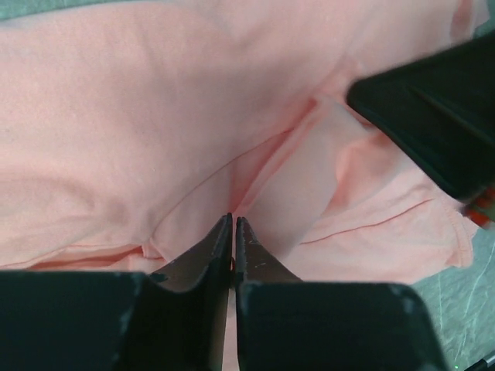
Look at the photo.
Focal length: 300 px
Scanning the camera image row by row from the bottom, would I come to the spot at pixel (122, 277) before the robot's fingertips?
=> Yes
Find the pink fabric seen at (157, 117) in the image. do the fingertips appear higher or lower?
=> Lower
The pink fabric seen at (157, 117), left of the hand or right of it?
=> Left
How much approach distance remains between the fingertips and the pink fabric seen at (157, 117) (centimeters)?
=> 3.8 centimeters
